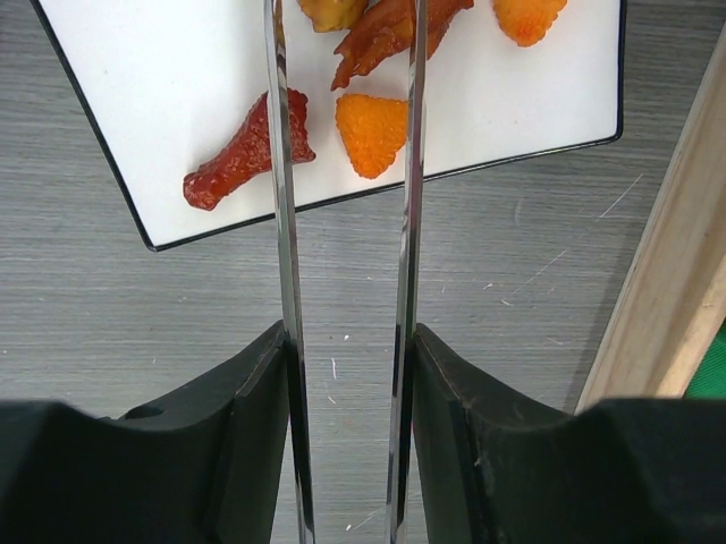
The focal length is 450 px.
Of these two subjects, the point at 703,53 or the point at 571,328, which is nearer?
the point at 703,53

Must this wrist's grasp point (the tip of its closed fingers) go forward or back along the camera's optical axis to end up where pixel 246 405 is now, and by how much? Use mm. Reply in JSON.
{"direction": "back", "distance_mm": 66}

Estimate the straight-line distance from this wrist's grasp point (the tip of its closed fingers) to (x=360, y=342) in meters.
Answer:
0.119

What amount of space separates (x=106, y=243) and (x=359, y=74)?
0.148 meters

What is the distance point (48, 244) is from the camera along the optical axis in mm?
218

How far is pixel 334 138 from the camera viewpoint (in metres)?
0.189

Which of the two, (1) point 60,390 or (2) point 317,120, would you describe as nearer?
(2) point 317,120

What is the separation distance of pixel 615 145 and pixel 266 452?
217 millimetres

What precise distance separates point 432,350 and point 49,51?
0.192m

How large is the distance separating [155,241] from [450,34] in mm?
150

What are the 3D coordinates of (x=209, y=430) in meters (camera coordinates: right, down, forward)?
(-0.021, 0.022, 0.063)

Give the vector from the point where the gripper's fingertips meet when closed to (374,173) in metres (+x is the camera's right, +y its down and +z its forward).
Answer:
(0.010, -0.062, 0.039)

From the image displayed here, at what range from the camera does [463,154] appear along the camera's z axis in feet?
0.643

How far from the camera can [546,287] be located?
25.8cm

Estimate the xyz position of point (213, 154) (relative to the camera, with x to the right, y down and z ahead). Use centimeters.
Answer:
(-6.0, -5.1, 18.5)

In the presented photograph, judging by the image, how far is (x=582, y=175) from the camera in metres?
0.225

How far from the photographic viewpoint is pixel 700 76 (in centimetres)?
20.5

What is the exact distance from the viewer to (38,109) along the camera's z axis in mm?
188

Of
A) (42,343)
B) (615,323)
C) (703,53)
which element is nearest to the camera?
(703,53)

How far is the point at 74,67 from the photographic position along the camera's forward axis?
0.544 ft

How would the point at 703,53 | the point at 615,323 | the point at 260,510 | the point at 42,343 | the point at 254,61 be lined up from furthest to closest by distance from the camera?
1. the point at 615,323
2. the point at 42,343
3. the point at 703,53
4. the point at 254,61
5. the point at 260,510

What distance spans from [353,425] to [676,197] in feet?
0.753

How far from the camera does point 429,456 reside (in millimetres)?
99

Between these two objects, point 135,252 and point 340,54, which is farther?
point 135,252

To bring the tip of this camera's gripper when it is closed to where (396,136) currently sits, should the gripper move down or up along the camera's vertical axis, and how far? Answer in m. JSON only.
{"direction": "up", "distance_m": 0.075}

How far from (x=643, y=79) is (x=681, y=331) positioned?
0.122m

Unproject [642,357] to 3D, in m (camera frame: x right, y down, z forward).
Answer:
(0.159, 0.045, 0.245)
